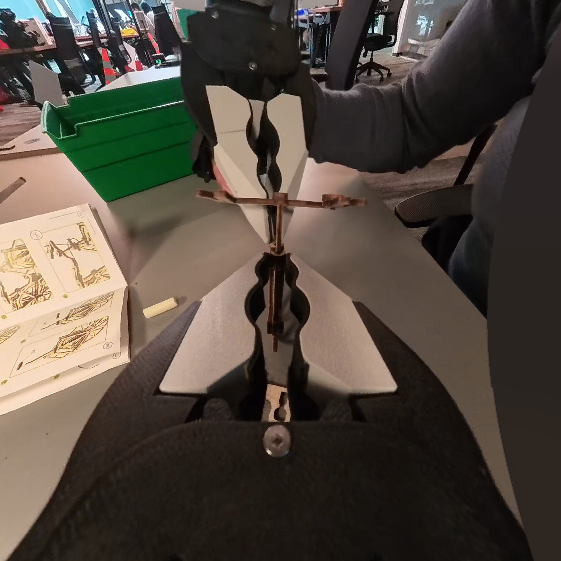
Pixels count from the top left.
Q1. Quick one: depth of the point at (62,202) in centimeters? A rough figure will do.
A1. 38 cm.

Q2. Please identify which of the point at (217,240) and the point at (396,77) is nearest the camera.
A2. The point at (217,240).

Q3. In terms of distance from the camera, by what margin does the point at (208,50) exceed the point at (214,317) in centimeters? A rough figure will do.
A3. 6 cm.

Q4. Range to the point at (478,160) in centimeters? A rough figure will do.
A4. 175 cm.

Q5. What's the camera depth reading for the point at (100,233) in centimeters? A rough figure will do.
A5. 23 cm.

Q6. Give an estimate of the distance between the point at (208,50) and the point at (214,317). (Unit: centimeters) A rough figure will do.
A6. 17 cm.

